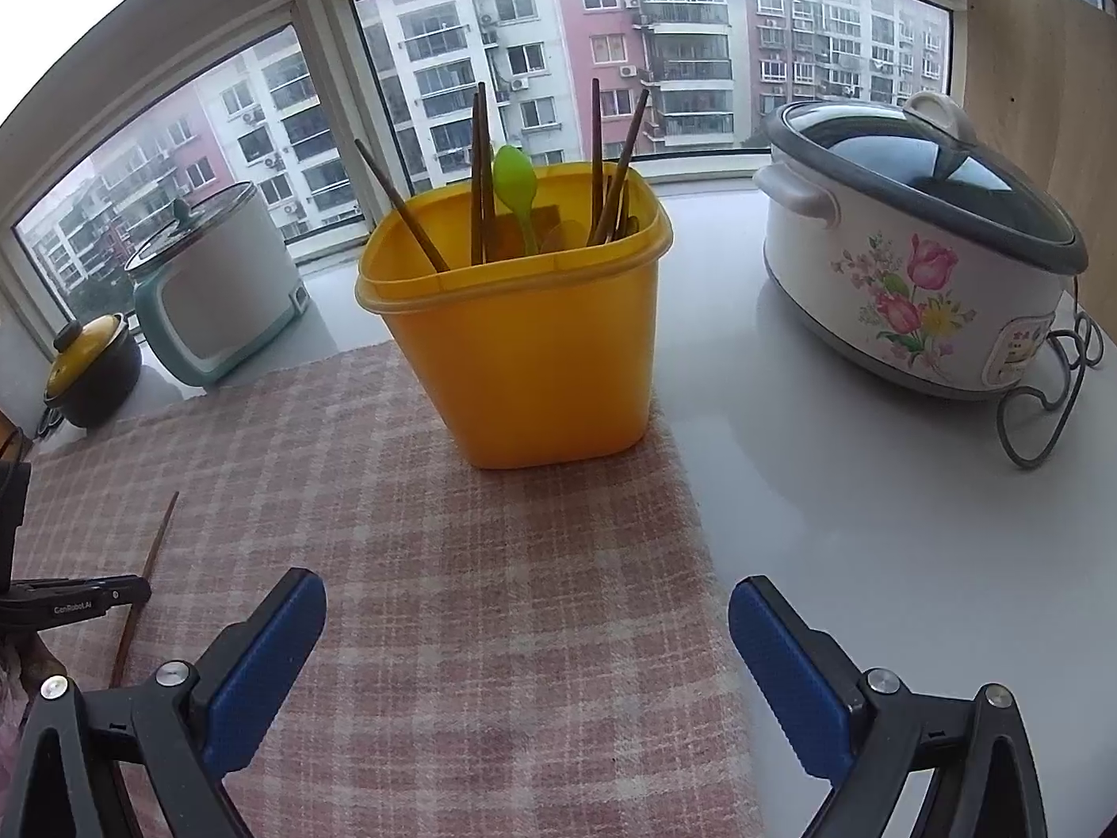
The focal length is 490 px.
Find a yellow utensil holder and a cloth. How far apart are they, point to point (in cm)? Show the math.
Yellow utensil holder: pixel (529, 357), depth: about 21.6 cm
Cloth: pixel (512, 718), depth: about 19.8 cm
Difference in the image plane: about 16.6 cm
Depth difference = 21.6 - 19.8 = 1.8 cm
Distance = sqrt(difference in the image plane^2 + depth difference^2) = sqrt(16.6^2 + 1.8^2) = 16.7 cm
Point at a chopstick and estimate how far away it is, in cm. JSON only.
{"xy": [429, 246], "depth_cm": 25.0}
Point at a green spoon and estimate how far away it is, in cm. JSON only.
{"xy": [512, 170], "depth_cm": 24.5}
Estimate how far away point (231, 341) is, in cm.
42.2
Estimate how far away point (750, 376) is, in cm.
30.8
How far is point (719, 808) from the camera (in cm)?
14.6
